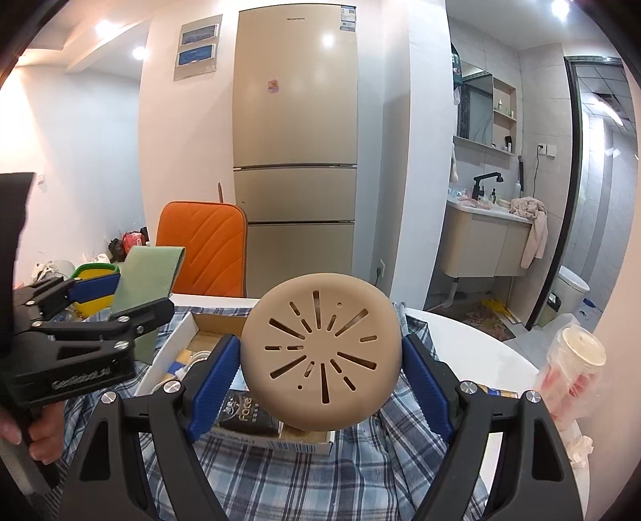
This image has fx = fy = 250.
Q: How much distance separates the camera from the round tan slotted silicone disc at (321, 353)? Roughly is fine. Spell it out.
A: one hundred three millimetres
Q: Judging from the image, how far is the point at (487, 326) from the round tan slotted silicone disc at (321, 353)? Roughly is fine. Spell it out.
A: one thousand eight hundred eighty-seven millimetres
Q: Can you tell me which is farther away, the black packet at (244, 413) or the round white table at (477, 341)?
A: the round white table
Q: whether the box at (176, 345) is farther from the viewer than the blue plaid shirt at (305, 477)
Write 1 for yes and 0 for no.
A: 1
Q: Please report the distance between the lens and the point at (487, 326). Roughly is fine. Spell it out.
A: one thousand four hundred eighty-two millimetres
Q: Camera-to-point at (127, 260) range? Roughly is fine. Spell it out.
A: one hundred seventy-five millimetres
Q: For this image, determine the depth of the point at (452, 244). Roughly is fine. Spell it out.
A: one thousand two hundred sixty millimetres
